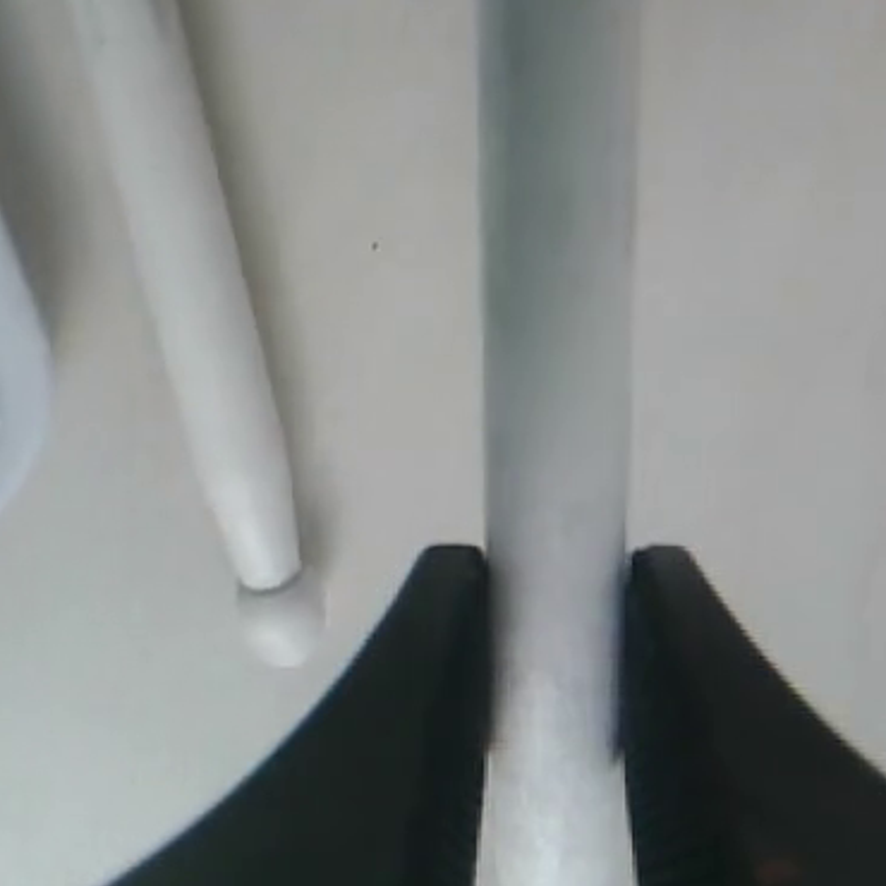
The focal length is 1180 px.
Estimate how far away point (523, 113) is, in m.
0.103
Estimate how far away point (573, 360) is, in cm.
11.0
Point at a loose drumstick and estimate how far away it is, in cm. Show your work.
Pixel: (168, 211)
Edge pixels: (128, 229), (225, 205)
Apparent size = sqrt((225 - 128)^2 + (229 - 205)^2) = 100 px
Actual size: about 1.4 cm
Depth = focal length * actual size / apparent size = 1180 * 1.4 / 100 = 16.5 cm
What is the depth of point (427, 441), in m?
0.204
